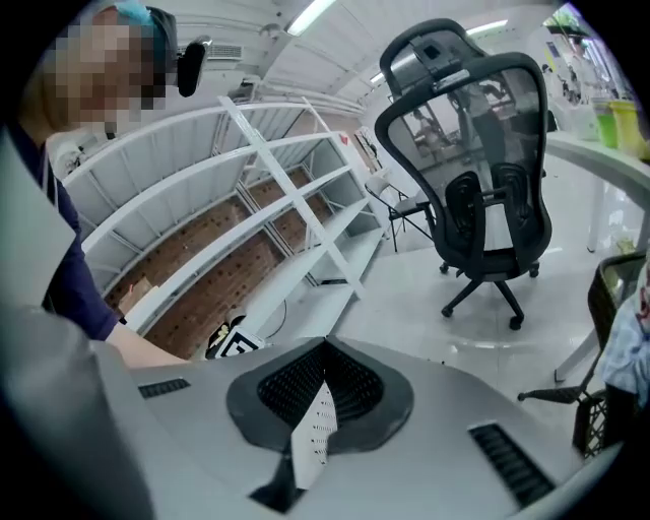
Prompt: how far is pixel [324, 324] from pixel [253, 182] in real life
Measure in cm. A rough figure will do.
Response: 148 cm

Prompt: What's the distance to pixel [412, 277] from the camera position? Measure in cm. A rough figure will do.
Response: 113 cm

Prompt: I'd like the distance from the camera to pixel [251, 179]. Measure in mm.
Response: 1309 mm

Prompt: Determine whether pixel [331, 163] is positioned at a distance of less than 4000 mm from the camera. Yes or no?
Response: yes

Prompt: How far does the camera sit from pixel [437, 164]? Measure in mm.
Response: 365 mm

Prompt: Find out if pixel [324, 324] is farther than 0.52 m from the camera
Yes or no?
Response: yes

